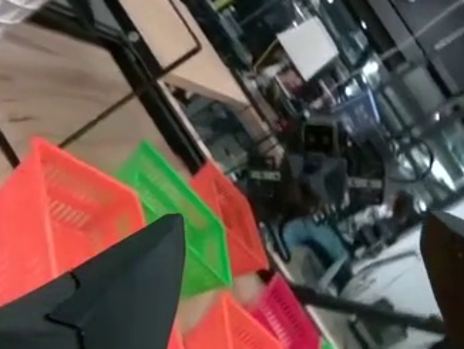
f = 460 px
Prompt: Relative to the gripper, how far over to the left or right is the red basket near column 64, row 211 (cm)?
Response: Left: 17.0 centimetres

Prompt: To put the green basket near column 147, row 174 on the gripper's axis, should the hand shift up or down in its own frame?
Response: Down

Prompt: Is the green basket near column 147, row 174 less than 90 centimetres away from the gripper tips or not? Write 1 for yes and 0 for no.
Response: 1

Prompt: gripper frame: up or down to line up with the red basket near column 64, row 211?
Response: Down

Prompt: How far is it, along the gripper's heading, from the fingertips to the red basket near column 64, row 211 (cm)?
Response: 23.6 centimetres

